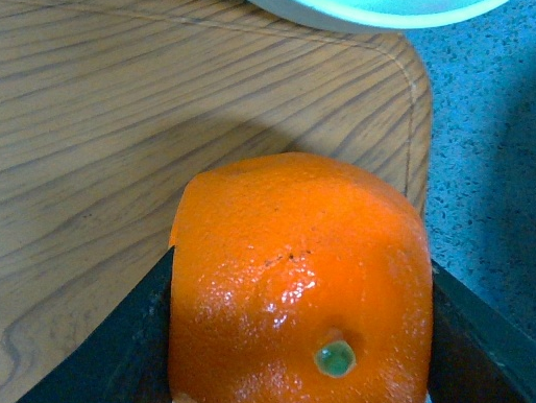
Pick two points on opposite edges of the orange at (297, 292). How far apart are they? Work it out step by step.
Physical span ≈ 5.1 cm
Endpoints: (171, 292), (431, 292)
Apparent span = 431 - 171 = 260 px
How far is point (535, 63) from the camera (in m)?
0.18
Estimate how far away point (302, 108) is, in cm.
13.8
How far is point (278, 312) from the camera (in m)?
0.07
